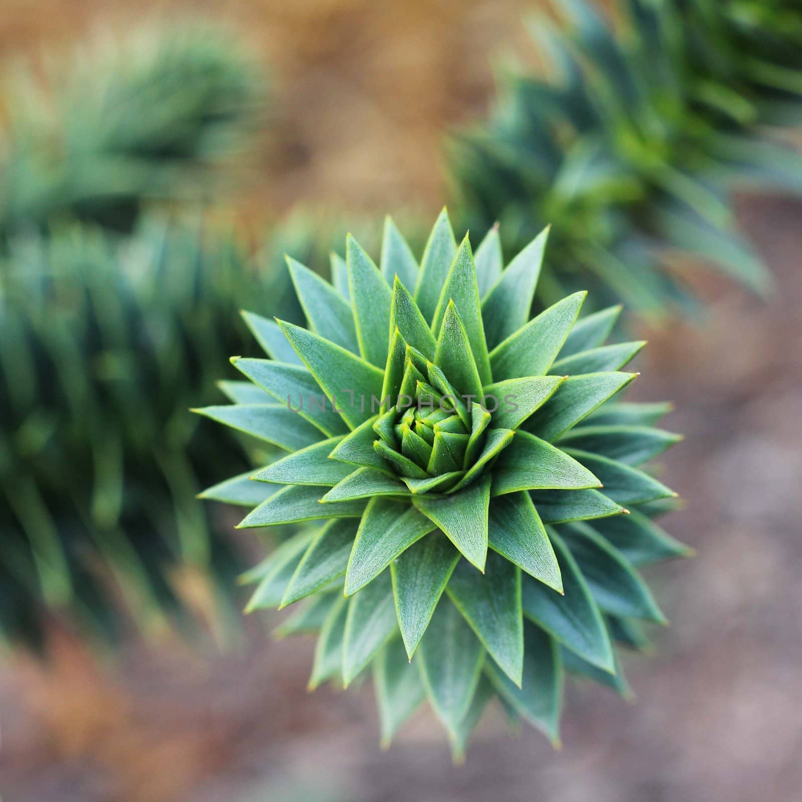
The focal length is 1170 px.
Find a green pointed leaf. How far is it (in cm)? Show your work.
Pixel: (465, 307)
Opposite edges: (462, 241), (481, 383)
Apparent size = sqrt((481 - 462)^2 + (383 - 241)^2) = 143 px
Physical size ≈ 2.4 cm
Distance = focal length * physical size / apparent size = 1170 * 2.4 / 143 = 19.6 cm
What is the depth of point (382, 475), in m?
0.196
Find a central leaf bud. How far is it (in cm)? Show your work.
Pixel: (429, 428)
Opposite edges: (408, 345), (445, 491)
Apparent size = sqrt((445 - 408)^2 + (491 - 345)^2) = 151 px
Physical size ≈ 2.5 cm
Distance = focal length * physical size / apparent size = 1170 * 2.5 / 151 = 19.4 cm
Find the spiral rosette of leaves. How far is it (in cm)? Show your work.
Pixel: (452, 480)
Opposite edges: (352, 240), (553, 741)
Apparent size = sqrt((553 - 352)^2 + (741 - 240)^2) = 540 px
Physical size ≈ 9.2 cm
Distance = focal length * physical size / apparent size = 1170 * 9.2 / 540 = 19.9 cm
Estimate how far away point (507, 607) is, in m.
0.197
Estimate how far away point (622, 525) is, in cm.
22.3
